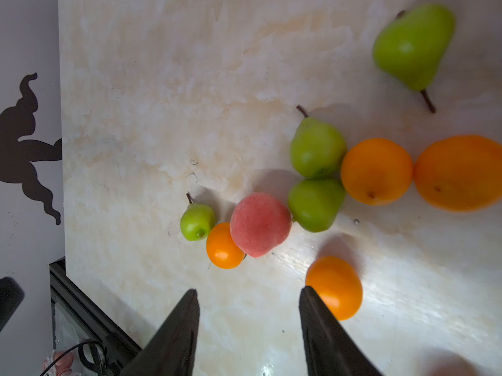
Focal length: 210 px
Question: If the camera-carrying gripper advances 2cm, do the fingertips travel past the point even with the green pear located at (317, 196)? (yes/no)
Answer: no

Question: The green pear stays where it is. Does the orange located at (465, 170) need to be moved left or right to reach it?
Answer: left

